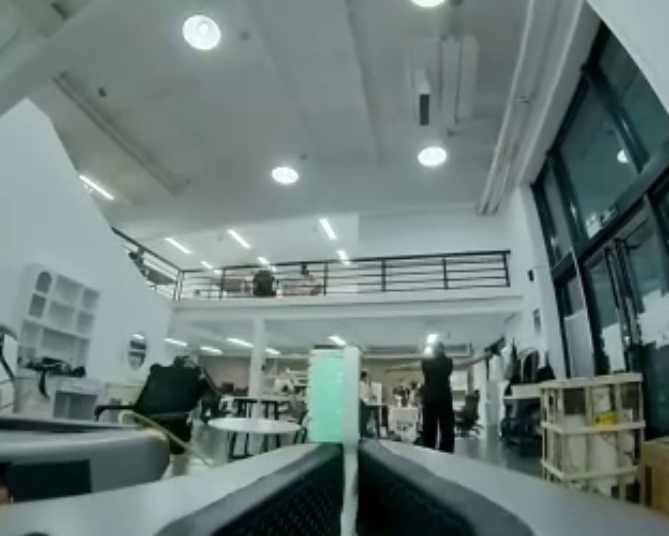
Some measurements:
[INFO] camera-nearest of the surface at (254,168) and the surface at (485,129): surface at (485,129)
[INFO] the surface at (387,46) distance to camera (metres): 4.2
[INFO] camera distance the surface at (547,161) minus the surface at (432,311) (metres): -1.2
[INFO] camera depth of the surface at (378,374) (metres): 6.9
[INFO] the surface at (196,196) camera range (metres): 7.5
